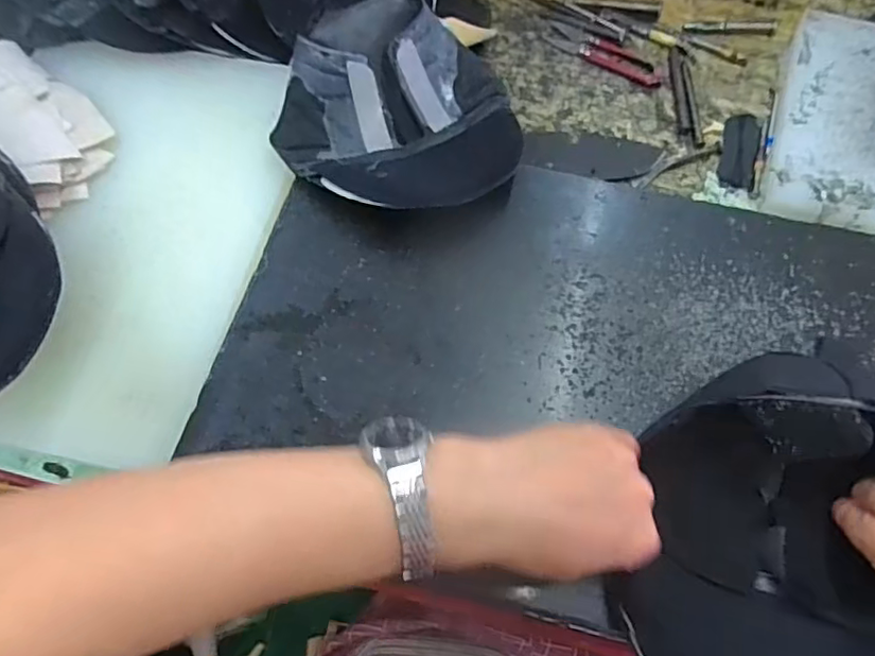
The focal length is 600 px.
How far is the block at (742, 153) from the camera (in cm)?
49.3
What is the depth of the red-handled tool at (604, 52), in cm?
53.4
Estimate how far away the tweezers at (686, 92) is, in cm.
50.2
